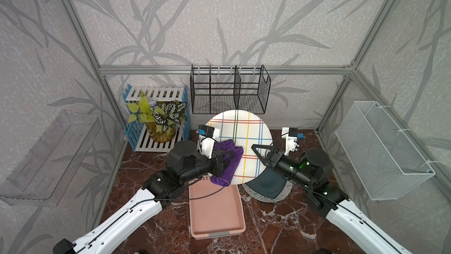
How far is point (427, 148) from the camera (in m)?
0.65
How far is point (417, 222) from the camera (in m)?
0.69
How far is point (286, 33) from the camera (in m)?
0.86
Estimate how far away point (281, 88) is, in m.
1.06
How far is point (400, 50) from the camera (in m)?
0.74
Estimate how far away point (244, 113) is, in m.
0.69
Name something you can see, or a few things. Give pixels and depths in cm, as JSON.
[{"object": "aluminium frame", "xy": [228, 69], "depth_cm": 93.8}]
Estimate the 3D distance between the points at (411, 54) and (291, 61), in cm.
41.4
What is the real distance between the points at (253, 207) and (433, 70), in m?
0.78
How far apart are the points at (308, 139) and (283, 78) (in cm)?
39.6
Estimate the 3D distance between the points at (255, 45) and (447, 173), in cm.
78.5
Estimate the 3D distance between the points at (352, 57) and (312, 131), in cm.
43.6
